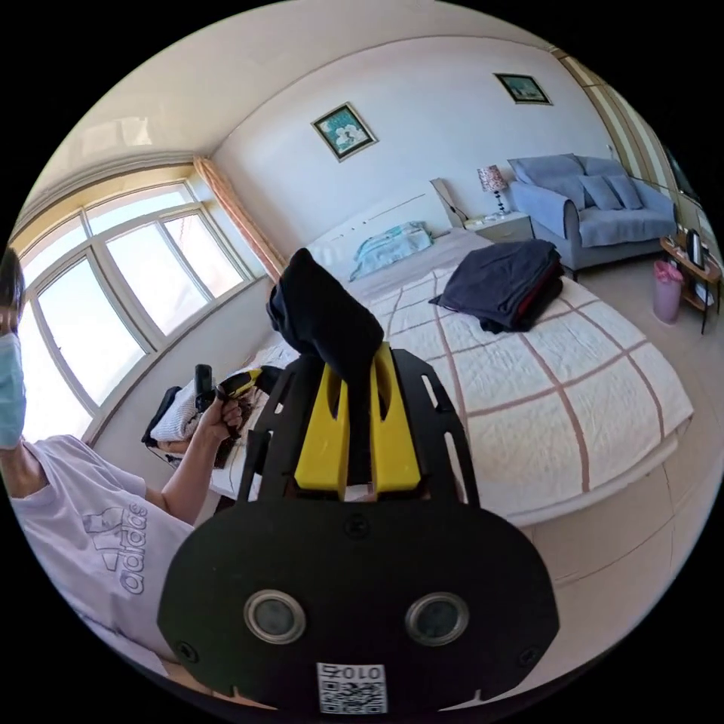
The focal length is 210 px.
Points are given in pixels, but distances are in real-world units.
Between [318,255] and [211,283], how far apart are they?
1.30m

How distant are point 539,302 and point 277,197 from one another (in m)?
2.84

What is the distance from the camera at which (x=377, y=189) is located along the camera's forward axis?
1770mm

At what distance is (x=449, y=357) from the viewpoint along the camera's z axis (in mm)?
520

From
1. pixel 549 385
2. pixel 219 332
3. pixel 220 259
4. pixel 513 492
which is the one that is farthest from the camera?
pixel 220 259

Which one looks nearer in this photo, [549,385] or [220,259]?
[549,385]

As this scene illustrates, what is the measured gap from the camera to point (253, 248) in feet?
6.63

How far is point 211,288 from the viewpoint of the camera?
185.1 centimetres

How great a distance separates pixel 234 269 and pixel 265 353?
1.62 m

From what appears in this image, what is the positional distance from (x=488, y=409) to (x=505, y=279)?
38.5 cm

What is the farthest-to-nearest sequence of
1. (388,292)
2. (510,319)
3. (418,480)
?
(388,292) > (510,319) > (418,480)

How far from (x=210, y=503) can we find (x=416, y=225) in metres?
3.08

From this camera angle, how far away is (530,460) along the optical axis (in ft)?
0.82

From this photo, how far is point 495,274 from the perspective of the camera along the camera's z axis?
0.52m

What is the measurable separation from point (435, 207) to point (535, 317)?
2.06 meters

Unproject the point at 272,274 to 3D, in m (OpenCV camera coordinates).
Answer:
(-1.059, -1.105, 2.216)

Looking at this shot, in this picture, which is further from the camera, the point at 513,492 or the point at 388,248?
the point at 388,248

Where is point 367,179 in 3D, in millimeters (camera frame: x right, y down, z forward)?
(57, -2011, 1715)

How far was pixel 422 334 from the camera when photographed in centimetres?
66.4

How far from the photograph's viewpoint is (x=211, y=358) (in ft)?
4.80

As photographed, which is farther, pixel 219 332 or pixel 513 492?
pixel 219 332

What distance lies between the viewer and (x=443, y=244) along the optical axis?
1.39m

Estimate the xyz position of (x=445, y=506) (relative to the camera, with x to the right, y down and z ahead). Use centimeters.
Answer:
(2.3, 3.8, 4.8)
